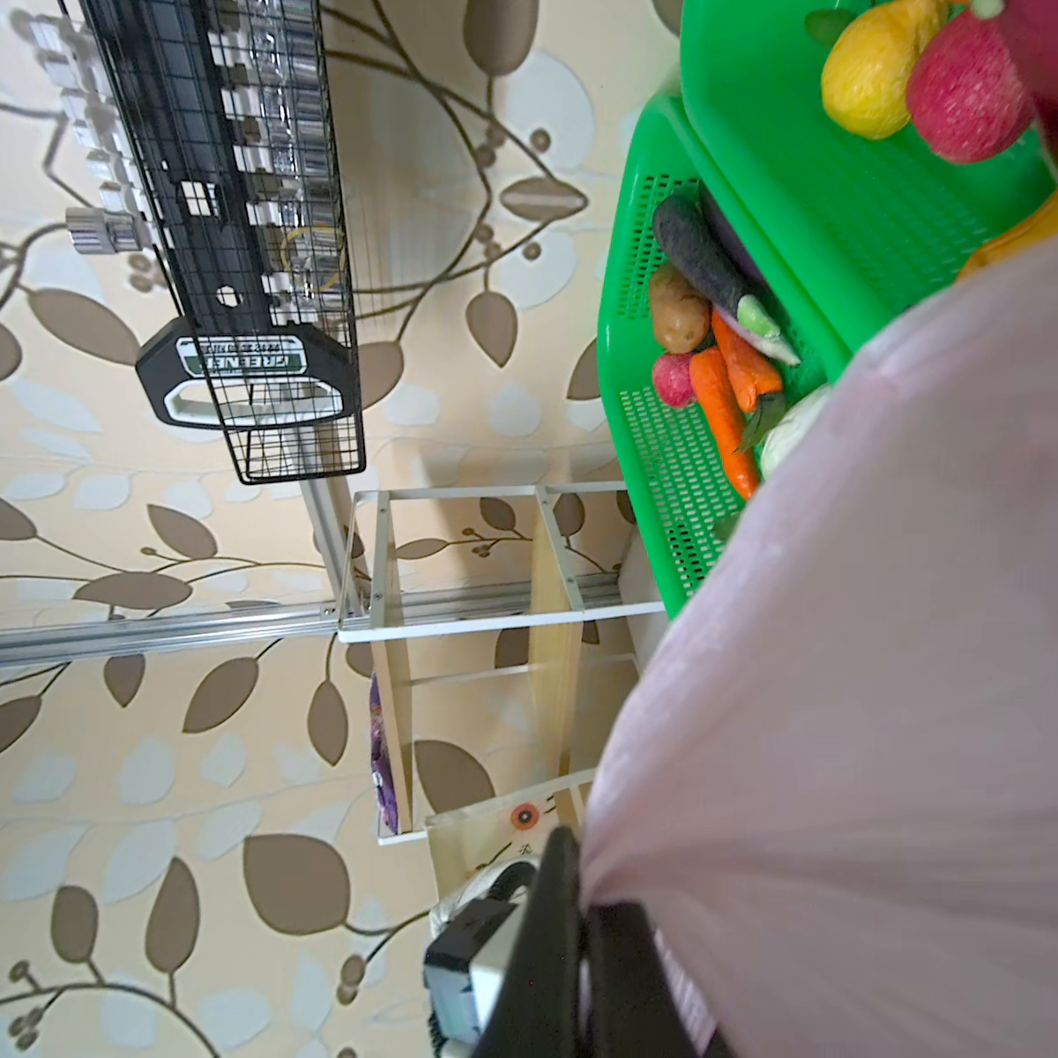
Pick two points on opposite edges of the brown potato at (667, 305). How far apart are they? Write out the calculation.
Actual span ≈ 6.5 cm
Opposite edges: (649, 286), (701, 341)
Apparent span = √((701 - 649)² + (341 - 286)²) = 76 px
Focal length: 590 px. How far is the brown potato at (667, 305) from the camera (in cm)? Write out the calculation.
Depth = focal length × actual span / apparent span = 590 × 6.5 / 76 = 50.5 cm
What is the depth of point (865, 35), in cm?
29.3
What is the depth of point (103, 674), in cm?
81.2
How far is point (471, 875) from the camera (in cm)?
52.7
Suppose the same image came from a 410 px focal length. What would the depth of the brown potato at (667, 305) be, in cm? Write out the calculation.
Depth = focal length × actual span / apparent span = 410 × 6.5 / 76 = 35.1 cm
